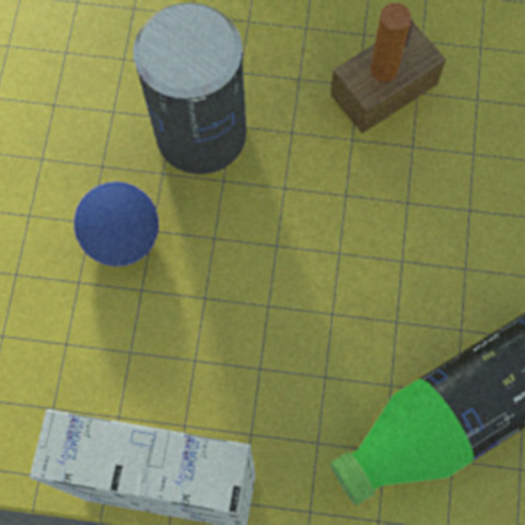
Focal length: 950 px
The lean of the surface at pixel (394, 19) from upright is 89 deg.
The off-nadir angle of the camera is 18 deg.
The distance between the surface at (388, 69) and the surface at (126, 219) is 20.5 cm.
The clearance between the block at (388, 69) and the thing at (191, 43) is 6.6 cm.
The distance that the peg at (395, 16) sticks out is 6.6 cm.
